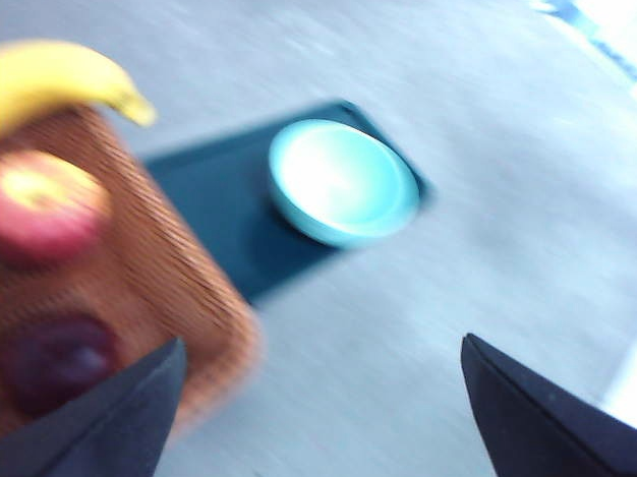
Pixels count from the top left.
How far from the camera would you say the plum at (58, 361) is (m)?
0.239 metres.
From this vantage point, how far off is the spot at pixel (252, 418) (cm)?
32.0 centimetres.
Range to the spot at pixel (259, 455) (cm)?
30.9 centimetres.
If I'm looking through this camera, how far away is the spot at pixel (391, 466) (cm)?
33.3 centimetres.
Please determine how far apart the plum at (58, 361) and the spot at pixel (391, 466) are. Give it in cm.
23.0 centimetres.
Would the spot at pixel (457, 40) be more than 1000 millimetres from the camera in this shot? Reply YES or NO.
NO.
